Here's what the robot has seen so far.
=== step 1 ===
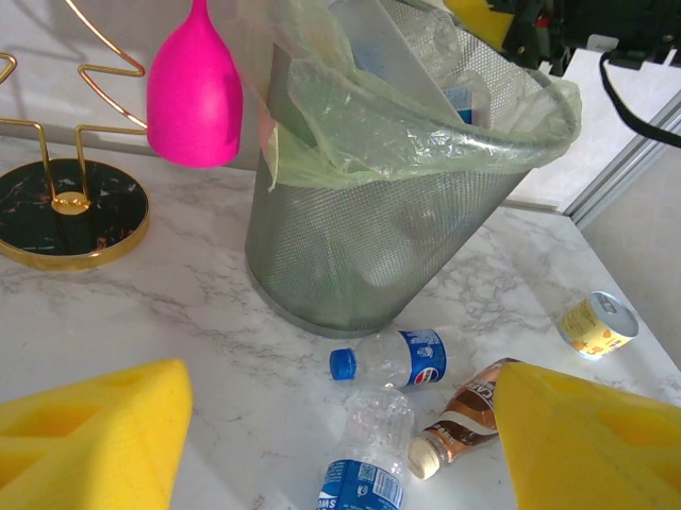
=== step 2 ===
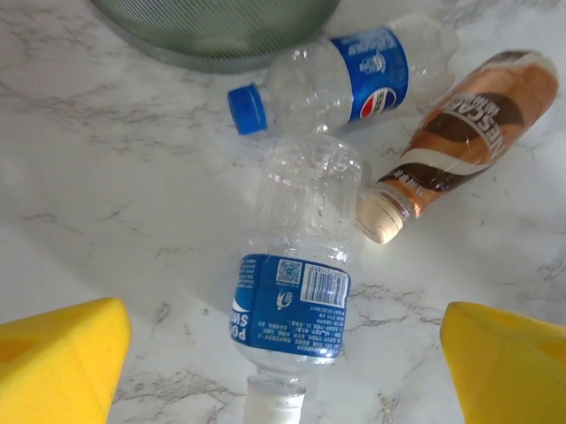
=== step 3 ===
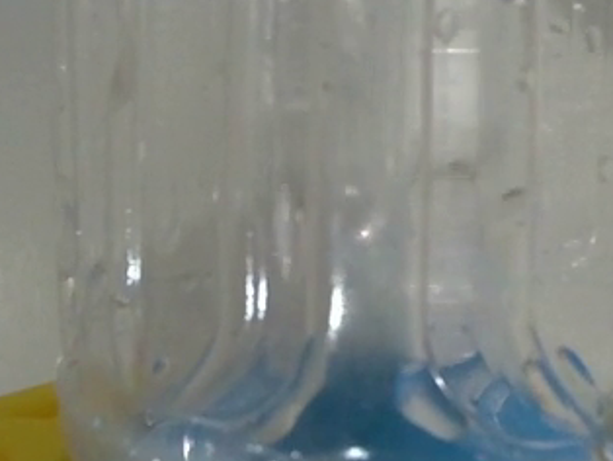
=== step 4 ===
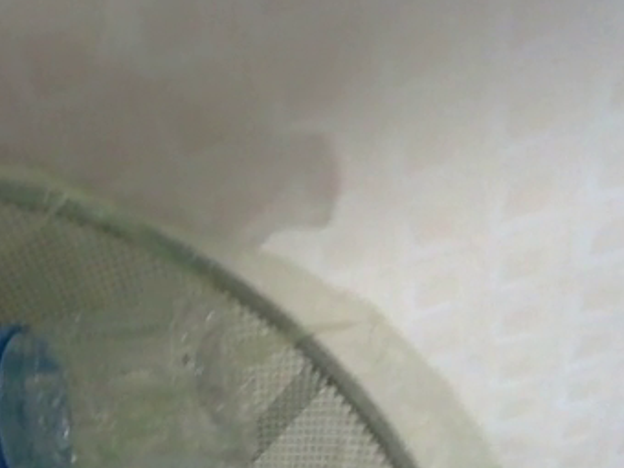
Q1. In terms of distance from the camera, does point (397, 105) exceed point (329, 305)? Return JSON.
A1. {"answer": true}

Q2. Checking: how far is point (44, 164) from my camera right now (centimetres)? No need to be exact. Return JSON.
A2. {"answer_cm": 31}

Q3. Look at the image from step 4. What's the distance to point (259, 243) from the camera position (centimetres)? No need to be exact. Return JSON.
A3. {"answer_cm": 36}

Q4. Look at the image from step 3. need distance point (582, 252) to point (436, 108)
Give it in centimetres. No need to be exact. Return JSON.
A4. {"answer_cm": 3}

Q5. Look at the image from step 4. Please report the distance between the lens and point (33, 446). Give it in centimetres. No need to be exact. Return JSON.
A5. {"answer_cm": 24}

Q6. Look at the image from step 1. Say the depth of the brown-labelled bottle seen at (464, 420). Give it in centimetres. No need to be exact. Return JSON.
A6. {"answer_cm": 40}

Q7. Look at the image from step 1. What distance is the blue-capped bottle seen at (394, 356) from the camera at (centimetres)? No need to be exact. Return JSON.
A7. {"answer_cm": 41}

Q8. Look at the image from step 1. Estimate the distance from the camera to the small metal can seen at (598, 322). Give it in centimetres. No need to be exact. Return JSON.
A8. {"answer_cm": 54}

